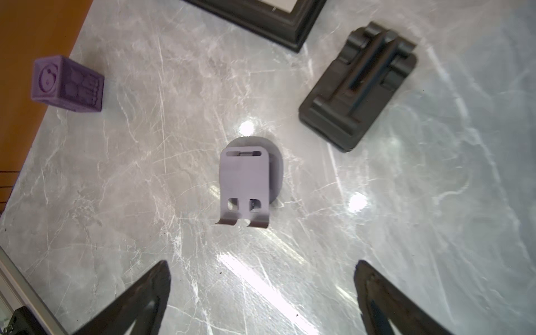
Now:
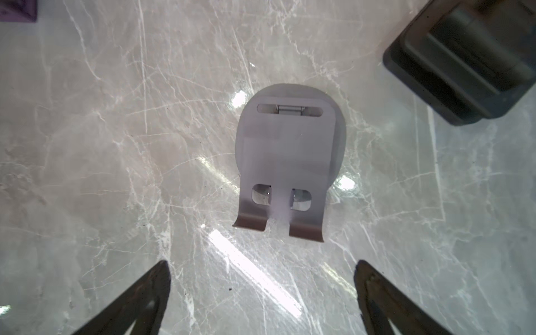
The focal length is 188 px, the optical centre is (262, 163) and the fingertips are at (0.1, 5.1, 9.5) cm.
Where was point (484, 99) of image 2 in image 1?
[344, 139]
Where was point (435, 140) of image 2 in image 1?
[334, 162]
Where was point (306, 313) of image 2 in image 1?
[270, 285]
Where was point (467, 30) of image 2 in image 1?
[322, 108]
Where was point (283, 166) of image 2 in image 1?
[243, 186]
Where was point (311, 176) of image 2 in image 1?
[259, 190]
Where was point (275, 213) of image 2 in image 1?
[242, 216]
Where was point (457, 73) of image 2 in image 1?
[327, 127]
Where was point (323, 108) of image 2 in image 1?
[262, 151]
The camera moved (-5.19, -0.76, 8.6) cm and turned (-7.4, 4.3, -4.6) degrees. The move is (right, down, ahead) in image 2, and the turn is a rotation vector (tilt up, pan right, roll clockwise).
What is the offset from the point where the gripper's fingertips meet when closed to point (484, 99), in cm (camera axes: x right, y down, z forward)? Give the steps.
In image 1: (344, 139)
Lens distortion: small
With the camera's turn undone = (344, 139) rotated by (7.4, -4.3, 4.6) degrees = (332, 121)
Shift in x = 332 − 484 = -152 px
Pixels from centre = 332 − 262 = 70 px
Depth = (focal length × move right − pixels from centre × move ahead) / shift = (188 × (-5.19) − 70 × 8.6) / (-152) = (-975.72 − 602) / (-152) = -1577.72 / (-152) = 10.4 cm
Right of the camera ≈ 12.3 cm
Down from the camera ≈ -3.3 cm
From the fingertips = (right, down, depth) − fingertips = (12.3, -3.3, 10.4) − (0.1, 5.1, 9.5) = (12.2, -8.4, 0.9) cm
Between the fingers? no
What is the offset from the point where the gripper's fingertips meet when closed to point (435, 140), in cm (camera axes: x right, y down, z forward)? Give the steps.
In image 1: (334, 162)
Lens distortion: small
With the camera's turn undone = (334, 162) rotated by (7.4, -4.3, 4.6) degrees = (320, 143)
Shift in x = 320 − 435 = -115 px
Pixels from centre = 320 − 262 = 58 px
Depth = (focal length × move right − pixels from centre × move ahead) / shift = (188 × (-5.19) − 58 × 8.6) / (-115) = (-975.72 − 498.8) / (-115) = -1474.52 / (-115) = 12.8 cm
Right of the camera = (x − centre x) × depth / focal length = (435 − 262) × 12.8 / 188 = 11.8 cm
Down from the camera = (y − centre y) × depth / focal length = (140 − 163) × 12.8 / 188 = -1.6 cm
From the fingertips = (right, down, depth) − fingertips = (11.8, -1.6, 12.8) − (0.1, 5.1, 9.5) = (11.7, -6.7, 3.3) cm
Between the fingers? no
